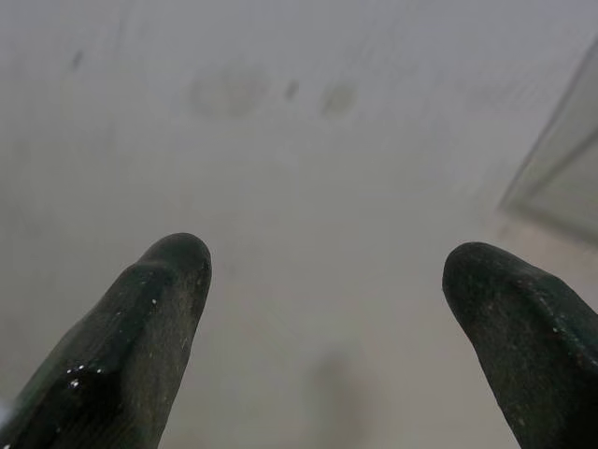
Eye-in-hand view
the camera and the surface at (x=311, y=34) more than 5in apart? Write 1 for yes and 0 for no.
1
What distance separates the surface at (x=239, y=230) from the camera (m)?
Depth: 0.359m.
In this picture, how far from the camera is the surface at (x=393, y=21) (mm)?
About 264mm from the camera.
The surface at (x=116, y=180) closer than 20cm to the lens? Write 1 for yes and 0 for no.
0
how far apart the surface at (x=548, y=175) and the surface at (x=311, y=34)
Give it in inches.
About 7.8in.
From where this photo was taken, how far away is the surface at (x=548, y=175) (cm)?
It's about 25.7cm away.
